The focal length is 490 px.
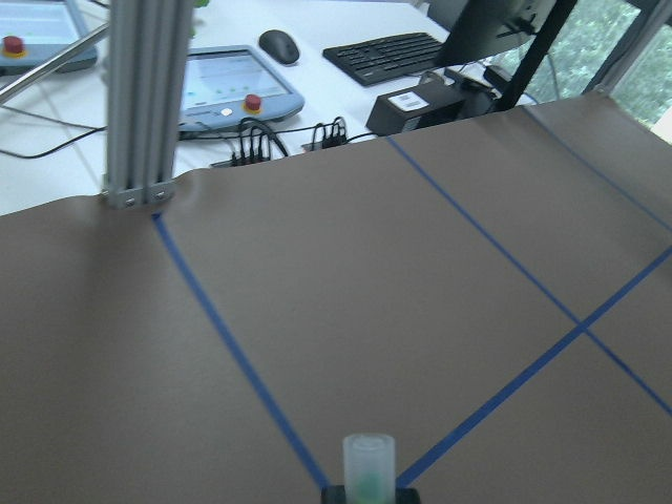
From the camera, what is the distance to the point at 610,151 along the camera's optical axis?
90.1 cm

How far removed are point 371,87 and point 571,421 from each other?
731 mm

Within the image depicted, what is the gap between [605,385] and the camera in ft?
1.723

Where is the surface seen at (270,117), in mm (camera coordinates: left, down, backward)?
(107, -223, -791)

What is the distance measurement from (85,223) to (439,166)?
18.32 inches

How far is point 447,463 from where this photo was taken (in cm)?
41.5

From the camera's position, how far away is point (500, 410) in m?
0.466

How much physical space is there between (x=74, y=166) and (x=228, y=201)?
248 millimetres

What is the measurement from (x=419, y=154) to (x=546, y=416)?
1.282ft

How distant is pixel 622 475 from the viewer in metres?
0.458

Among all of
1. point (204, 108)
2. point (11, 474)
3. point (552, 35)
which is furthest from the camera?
point (552, 35)

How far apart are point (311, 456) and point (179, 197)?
0.971 feet

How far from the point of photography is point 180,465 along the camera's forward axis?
1.160ft

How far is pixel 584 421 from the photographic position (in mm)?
485

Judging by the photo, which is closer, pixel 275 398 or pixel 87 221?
pixel 275 398

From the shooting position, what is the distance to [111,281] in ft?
1.419

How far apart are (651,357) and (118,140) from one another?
0.630 metres

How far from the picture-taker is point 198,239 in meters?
0.491

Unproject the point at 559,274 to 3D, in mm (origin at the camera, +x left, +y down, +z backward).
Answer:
(-286, 26, -624)

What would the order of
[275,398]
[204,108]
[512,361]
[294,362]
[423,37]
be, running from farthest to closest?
1. [423,37]
2. [204,108]
3. [512,361]
4. [294,362]
5. [275,398]

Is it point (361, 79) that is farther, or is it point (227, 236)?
point (361, 79)

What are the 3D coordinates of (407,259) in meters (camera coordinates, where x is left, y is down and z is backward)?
(-0.083, 0.007, -0.562)

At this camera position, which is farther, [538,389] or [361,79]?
[361,79]
